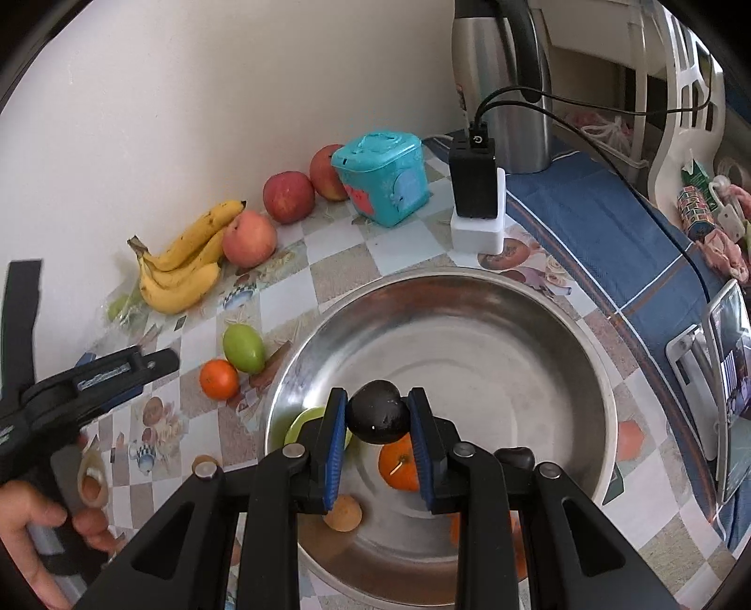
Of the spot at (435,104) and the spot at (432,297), the spot at (432,297) is lower.
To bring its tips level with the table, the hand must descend 8 centimeters.
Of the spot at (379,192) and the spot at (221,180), the spot at (221,180) is higher.
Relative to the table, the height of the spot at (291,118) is 12 centimeters.
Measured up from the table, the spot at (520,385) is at 0 centimeters.
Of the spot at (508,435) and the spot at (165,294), the spot at (165,294) is higher.
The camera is 20 centimeters above the table.
